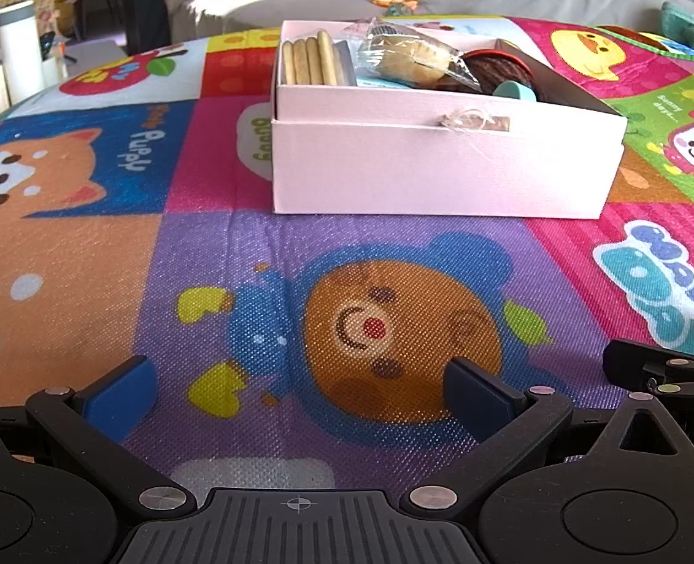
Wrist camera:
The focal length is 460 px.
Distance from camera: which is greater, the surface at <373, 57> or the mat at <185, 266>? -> the surface at <373, 57>
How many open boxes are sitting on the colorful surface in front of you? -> One box
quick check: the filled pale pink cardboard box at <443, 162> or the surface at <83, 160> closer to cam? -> the filled pale pink cardboard box at <443, 162>
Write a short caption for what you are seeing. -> A pale pink box of assorted items sits on a bright, cartoon-patterned mat in front of a black gripper.
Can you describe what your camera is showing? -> A black gripper with blue pads faces a colorful mat printed with cartoon animals, where a pale pink box holds wooden sticks, a plastic-wrapped item and other small things.
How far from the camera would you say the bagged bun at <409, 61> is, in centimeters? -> approximately 26.6 cm
